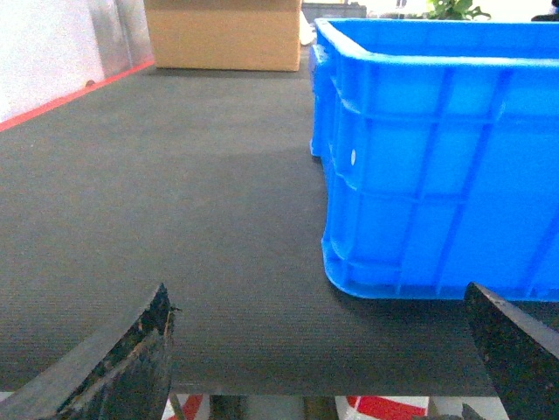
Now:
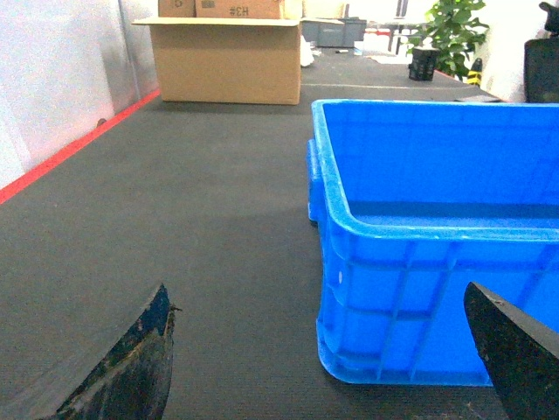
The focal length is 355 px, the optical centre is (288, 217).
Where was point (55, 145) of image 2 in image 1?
[37, 97]
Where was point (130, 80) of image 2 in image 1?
[121, 43]
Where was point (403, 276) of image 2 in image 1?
[436, 135]
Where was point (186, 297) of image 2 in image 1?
[172, 222]
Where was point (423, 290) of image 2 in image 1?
[458, 159]
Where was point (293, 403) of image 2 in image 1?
[296, 321]
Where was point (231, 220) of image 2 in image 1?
[225, 158]
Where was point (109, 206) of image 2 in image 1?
[91, 147]
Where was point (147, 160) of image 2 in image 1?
[136, 111]
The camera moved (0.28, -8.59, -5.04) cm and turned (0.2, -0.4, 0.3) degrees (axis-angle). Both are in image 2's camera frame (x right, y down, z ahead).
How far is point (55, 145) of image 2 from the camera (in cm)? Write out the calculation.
Same point in image 1: (37, 97)
Lens distortion: small
Without the rotation = (37, 97) rotated by (-0.2, 0.4, -0.3) degrees = (40, 100)
Disparity in y = 100 − 145 = -45 px
Pixels from centre = 100 − 217 = -117 px
Depth = (focal length × move down − pixels from centre × move ahead) ÷ disparity = (355 × (-8.59) − (-117) × (-5.04)) ÷ (-45) = (-3049.45 − 589.68) ÷ (-45) = -3639.13 ÷ (-45) = 80.9 cm
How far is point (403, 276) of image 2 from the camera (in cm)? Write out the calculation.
Same point in image 1: (436, 135)
Lens distortion: small
Without the rotation = (436, 135) rotated by (-0.2, 0.4, -0.3) degrees = (438, 135)
Disparity in y = 135 − 276 = -141 px
Pixels from centre = 135 − 217 = -82 px
Depth = (focal length × move down − pixels from centre × move ahead) ÷ disparity = (355 × (-8.59) − (-82) × (-5.04)) ÷ (-141) = (-3049.45 − 413.28) ÷ (-141) = -3462.73 ÷ (-141) = 24.6 cm
